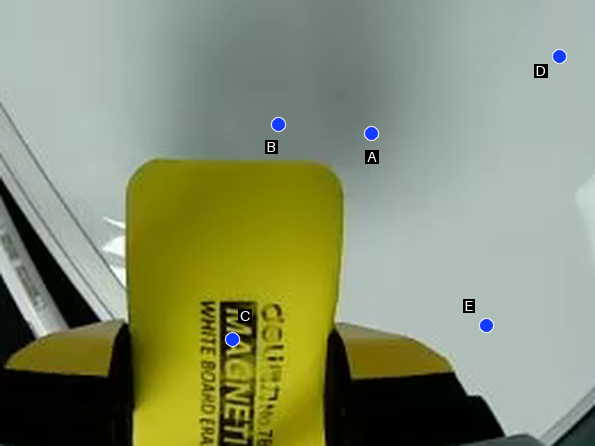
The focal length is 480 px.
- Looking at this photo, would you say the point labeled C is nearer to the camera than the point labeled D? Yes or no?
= Yes
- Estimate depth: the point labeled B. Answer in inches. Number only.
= 7.6
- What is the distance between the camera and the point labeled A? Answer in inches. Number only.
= 7.9
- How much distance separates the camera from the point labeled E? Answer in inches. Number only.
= 9.2
